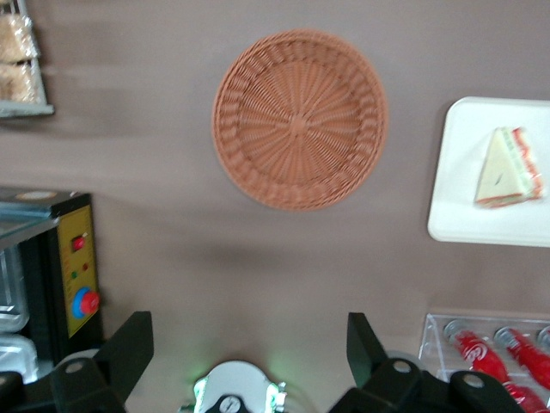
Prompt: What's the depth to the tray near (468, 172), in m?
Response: around 0.621 m

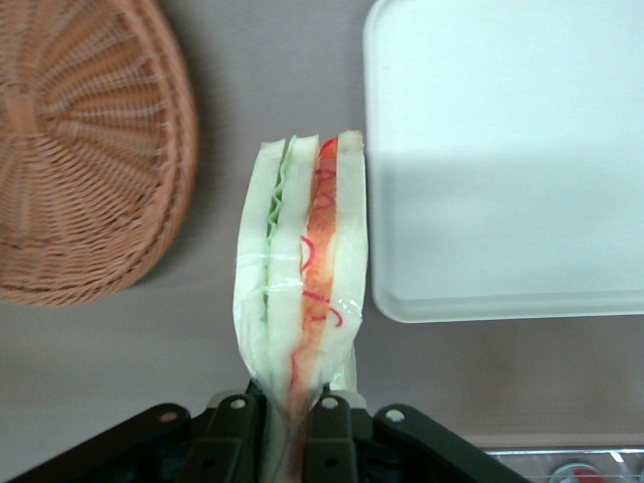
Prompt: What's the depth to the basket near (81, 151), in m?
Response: around 0.308 m

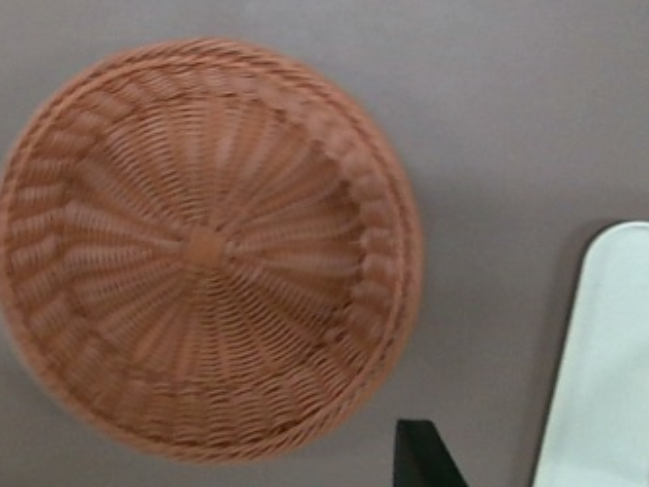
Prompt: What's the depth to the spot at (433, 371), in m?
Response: around 0.579 m

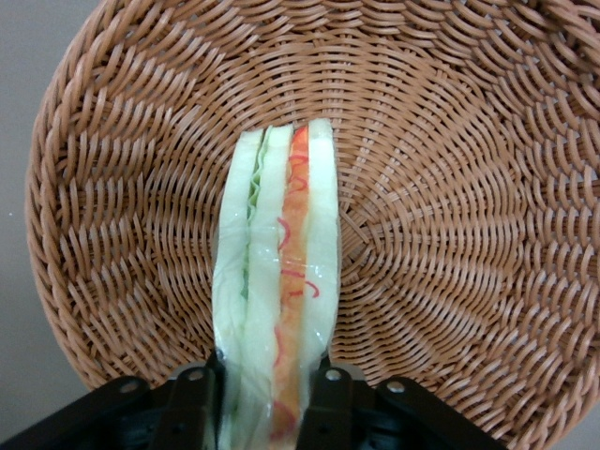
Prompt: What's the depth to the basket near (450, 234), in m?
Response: around 0.201 m

